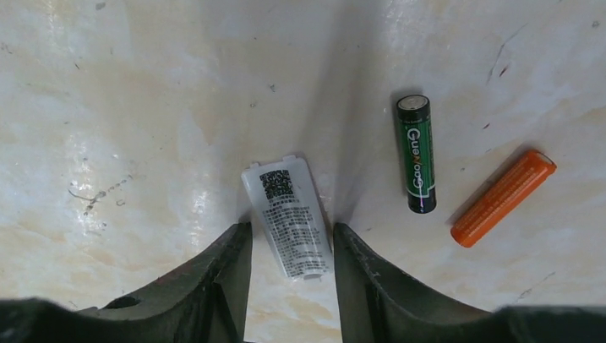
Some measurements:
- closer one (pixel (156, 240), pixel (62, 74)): pixel (62, 74)
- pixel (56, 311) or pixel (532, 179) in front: pixel (56, 311)
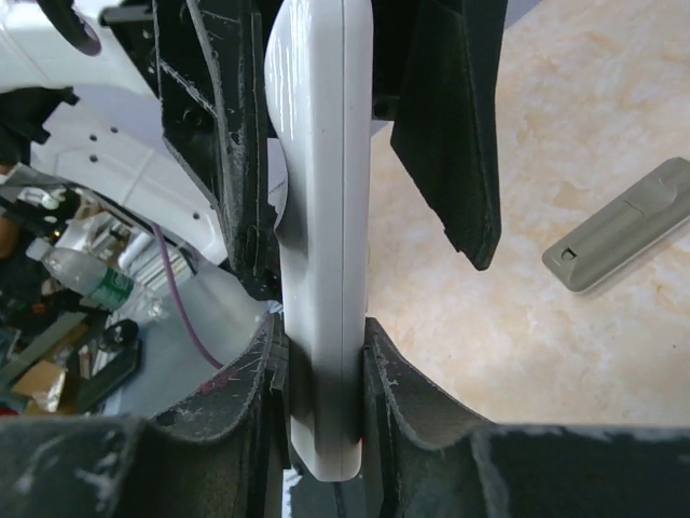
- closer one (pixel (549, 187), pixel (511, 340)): pixel (511, 340)
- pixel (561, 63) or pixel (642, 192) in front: pixel (642, 192)
